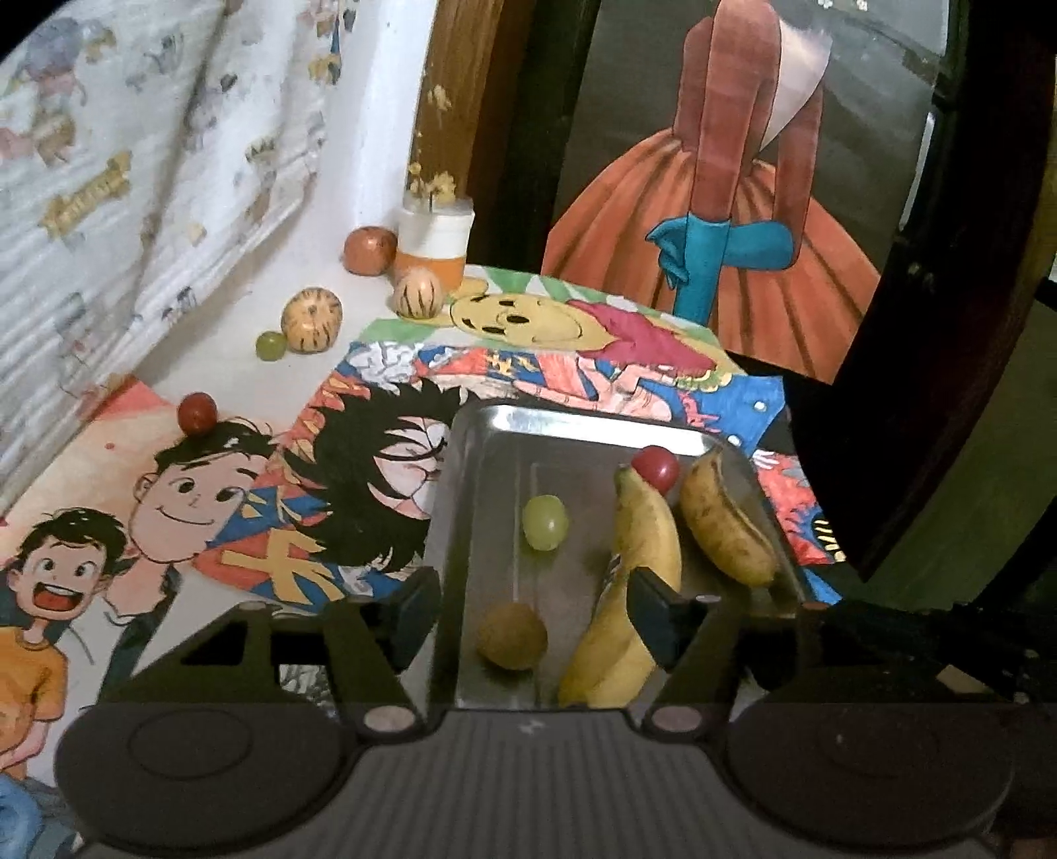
<question>How far should the jaws open to grab the small brown round fruit at pixel <512, 634>?
[1] 0.9 cm
[2] 2.8 cm
[3] 1.6 cm
[4] 4.9 cm</question>
<answer>2</answer>
<question>depth check: the green grape at pixel <545, 520> vs the small brown round fruit at pixel <512, 634>, which is farther
[1] the small brown round fruit
[2] the green grape</question>
<answer>2</answer>
<question>Set the gripper width for the green grape at pixel <545, 520>: how wide is it?</question>
<answer>2.4 cm</answer>
<question>distance camera the reddish fruit at pixel <655, 463>
[1] 13.9 cm
[2] 123.9 cm
[3] 28.8 cm
[4] 59.8 cm</question>
<answer>3</answer>
